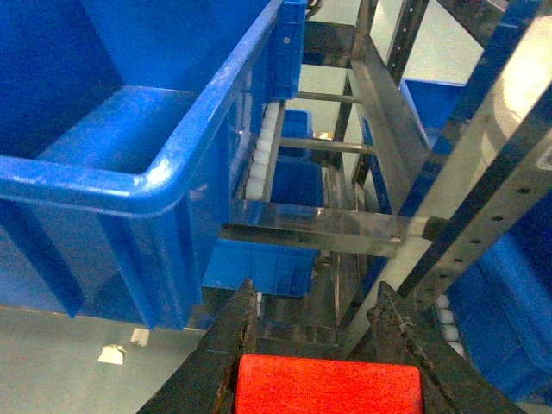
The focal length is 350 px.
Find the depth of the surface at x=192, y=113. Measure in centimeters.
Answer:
21.9 cm
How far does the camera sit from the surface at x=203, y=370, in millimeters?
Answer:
65 mm
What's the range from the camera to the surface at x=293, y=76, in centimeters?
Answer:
61.3 cm
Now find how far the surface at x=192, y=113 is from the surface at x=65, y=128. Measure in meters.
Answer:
0.405 m
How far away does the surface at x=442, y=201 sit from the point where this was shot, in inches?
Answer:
14.4 in
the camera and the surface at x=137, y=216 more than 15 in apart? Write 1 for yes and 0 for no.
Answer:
0
